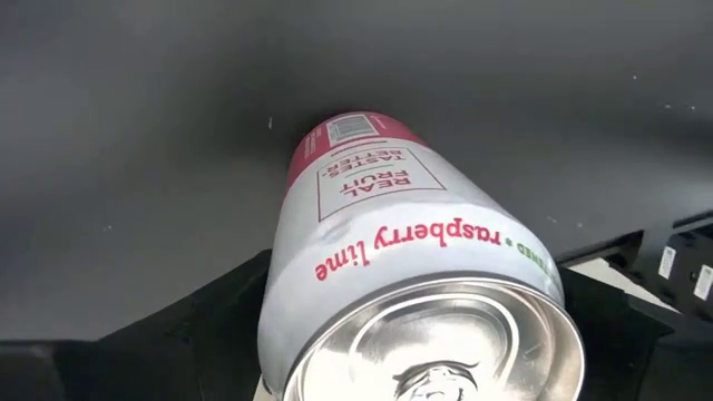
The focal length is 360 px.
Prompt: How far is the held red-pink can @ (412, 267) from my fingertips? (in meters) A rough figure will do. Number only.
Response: 0.05

